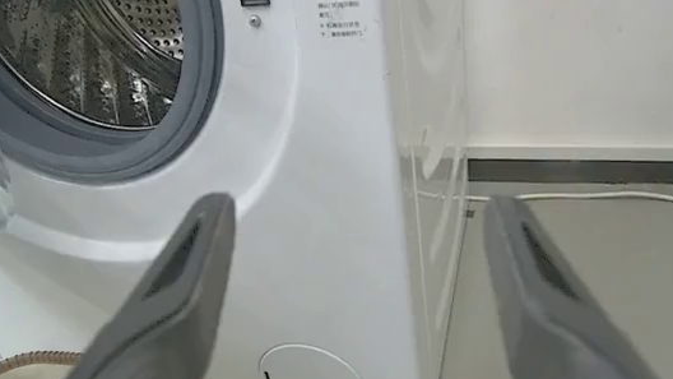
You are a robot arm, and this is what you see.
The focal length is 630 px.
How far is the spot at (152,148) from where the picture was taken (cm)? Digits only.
55.9
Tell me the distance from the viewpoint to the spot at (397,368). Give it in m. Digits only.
0.595
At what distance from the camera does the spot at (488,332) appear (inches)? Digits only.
31.0
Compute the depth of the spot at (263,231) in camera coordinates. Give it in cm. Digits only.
54.6
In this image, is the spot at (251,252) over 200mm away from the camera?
yes
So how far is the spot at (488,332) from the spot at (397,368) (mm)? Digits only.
235
